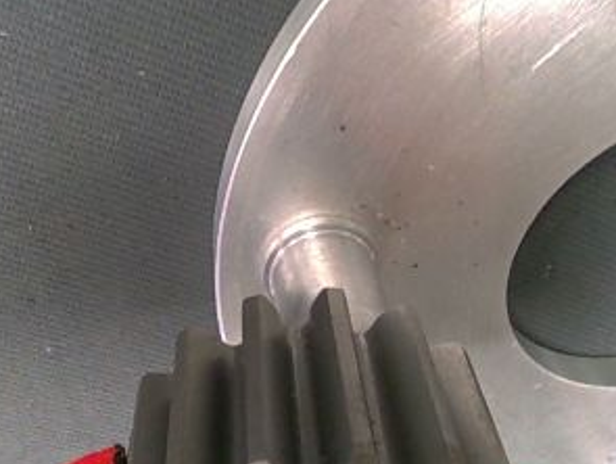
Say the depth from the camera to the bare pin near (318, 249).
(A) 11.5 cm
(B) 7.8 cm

A

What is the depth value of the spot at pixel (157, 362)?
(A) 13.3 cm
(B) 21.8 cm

A

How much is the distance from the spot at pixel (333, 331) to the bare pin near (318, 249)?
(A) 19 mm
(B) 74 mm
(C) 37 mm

C

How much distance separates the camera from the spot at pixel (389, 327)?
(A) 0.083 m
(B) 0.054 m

A

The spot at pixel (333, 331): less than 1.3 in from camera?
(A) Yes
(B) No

B

